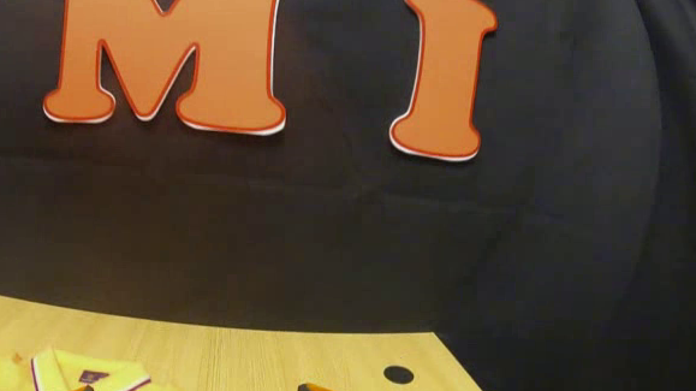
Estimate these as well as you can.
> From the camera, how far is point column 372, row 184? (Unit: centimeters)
58.4
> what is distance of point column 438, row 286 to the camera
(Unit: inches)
26.8
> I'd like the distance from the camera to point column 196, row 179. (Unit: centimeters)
51.5
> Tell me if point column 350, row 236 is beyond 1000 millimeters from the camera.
no
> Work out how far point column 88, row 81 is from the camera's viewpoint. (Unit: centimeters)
42.9
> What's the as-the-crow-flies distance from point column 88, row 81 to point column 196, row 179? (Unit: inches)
9.0
